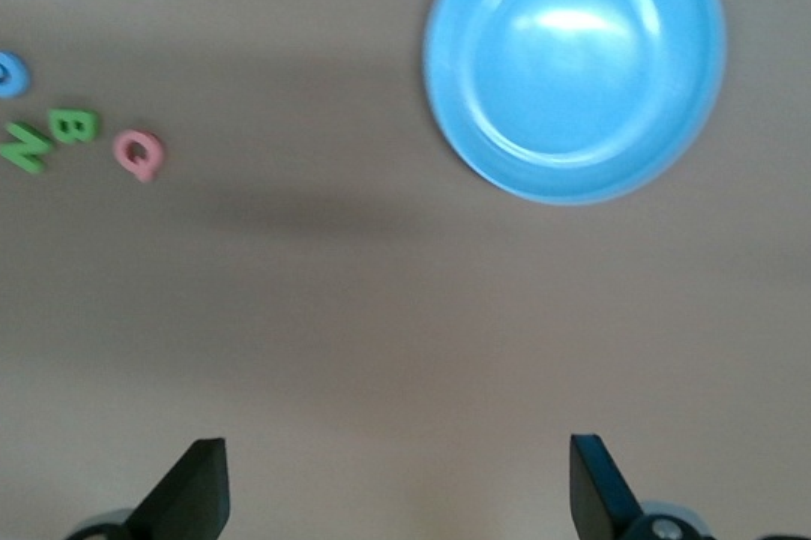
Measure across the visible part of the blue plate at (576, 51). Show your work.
Real size ≈ 20.3 cm
Edge pixels: (423, 51), (726, 51)
Apparent size = 726 - 423 = 303 px
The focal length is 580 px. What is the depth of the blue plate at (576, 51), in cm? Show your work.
Depth = focal length × real size / apparent size = 580 × 20.3 / 303 = 38.9 cm
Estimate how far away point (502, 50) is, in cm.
41.1
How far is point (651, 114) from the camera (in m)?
0.416
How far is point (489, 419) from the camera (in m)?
0.516
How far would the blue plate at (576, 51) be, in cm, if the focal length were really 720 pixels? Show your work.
Depth = focal length × real size / apparent size = 720 × 20.3 / 303 = 48.2 cm
